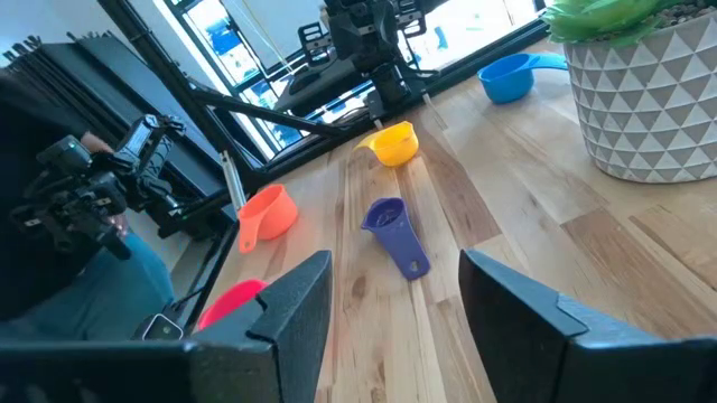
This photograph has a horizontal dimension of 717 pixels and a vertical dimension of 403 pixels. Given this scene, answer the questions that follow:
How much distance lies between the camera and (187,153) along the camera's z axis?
2877 millimetres

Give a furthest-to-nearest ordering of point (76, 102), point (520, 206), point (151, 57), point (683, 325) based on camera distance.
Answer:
point (76, 102) → point (151, 57) → point (520, 206) → point (683, 325)

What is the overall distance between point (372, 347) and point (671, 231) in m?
0.244

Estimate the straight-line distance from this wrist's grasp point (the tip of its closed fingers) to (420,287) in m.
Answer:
0.241

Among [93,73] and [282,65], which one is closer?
[93,73]

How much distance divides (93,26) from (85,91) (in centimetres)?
70.1

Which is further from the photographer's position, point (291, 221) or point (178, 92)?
point (178, 92)

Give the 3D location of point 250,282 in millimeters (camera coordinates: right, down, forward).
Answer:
(-128, 89, 403)

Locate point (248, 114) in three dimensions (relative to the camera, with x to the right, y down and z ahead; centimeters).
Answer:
(-23.7, -17.7, 73.2)

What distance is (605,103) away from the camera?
277mm

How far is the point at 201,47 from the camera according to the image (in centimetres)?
342.9

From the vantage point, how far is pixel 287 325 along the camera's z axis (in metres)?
0.062

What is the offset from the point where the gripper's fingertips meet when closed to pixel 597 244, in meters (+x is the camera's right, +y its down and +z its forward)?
(0.169, 0.014, 0.170)

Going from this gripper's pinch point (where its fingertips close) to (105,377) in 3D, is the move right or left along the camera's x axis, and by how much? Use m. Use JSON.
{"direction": "left", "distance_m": 0.035}

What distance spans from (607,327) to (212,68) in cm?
398.1

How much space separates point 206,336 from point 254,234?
0.524 meters

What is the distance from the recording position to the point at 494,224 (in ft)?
1.160

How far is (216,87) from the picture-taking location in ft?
11.506

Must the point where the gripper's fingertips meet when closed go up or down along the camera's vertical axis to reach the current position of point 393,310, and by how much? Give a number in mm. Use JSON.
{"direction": "down", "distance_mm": 81}

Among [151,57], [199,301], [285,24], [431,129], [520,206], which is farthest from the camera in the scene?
[285,24]

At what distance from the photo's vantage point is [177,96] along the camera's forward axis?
0.699 metres

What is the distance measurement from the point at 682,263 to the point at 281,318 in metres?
0.284

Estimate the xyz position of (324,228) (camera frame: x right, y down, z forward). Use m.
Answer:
(-0.059, 0.038, 0.518)

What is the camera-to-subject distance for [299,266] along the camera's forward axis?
0.296 feet

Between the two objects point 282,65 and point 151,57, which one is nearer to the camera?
point 151,57

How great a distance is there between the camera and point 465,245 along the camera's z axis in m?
0.352

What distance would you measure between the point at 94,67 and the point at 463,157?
296.8 centimetres
